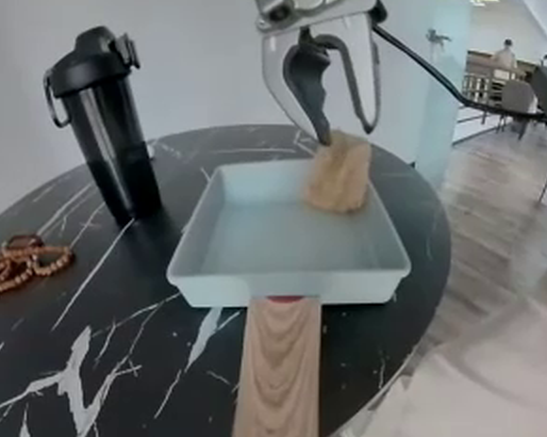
What's the depth to the spot at pixel 95,228? A rough figure will do. As far as I can tell, the spot at pixel 95,228 is 34 centimetres from the camera.
Given the spot at pixel 374,360 and the spot at pixel 159,87, return the one closer to the camera. Of the spot at pixel 374,360 and the spot at pixel 159,87, the lower depth value goes to the spot at pixel 374,360.
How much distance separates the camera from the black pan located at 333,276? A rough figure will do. This photo doesn't show any black pan.
Where in the image do you see the pale blue square pan, and how far from the camera (in centimetres)? 289,283, 18 centimetres
